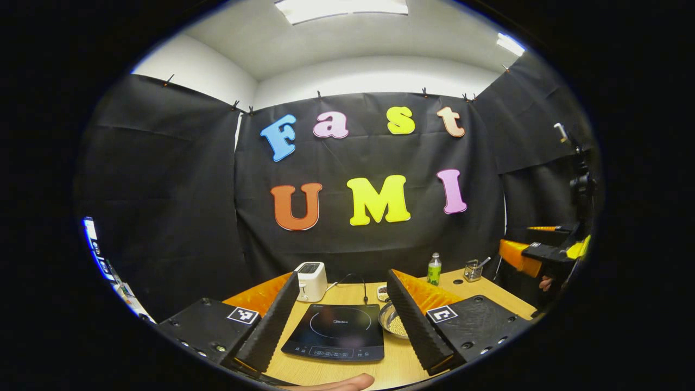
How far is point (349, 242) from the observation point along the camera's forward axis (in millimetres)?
922

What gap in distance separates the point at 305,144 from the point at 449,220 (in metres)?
0.98

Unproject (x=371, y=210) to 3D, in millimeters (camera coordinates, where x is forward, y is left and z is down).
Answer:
(936, -137, 78)

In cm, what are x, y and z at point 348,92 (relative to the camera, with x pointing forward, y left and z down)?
(104.5, -2.1, -87.3)

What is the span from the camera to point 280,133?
0.98 m

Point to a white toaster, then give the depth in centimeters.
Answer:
(311, 282), 59.8 centimeters

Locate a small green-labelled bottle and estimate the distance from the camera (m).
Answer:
[434, 269], 0.593 m

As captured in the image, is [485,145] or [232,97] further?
[232,97]

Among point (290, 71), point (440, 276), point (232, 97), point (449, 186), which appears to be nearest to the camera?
point (440, 276)

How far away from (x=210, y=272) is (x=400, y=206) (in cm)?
114.3

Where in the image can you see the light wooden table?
[396,364]

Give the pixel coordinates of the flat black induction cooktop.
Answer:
[336, 332]

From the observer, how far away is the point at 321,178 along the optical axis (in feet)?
3.14

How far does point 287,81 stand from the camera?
142.9 cm

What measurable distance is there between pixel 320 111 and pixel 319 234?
34.22 inches

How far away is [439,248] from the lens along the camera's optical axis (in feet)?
2.77

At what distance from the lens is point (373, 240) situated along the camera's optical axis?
0.92 m

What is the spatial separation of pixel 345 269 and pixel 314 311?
43.0 cm

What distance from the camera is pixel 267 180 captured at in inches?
37.60

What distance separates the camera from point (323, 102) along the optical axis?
3.277ft

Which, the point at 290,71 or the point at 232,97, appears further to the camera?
the point at 290,71
